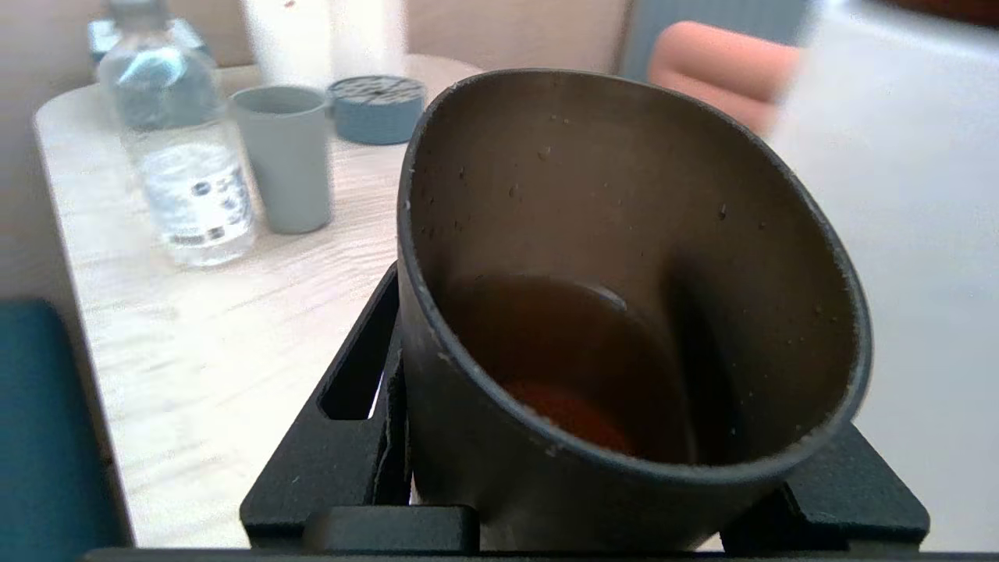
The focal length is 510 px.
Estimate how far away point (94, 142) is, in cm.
60.4
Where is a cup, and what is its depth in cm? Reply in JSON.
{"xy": [289, 192], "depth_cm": 46.1}
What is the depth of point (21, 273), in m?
0.85
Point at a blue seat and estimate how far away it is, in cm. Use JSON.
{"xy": [60, 521], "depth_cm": 55.7}
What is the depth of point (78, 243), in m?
0.44
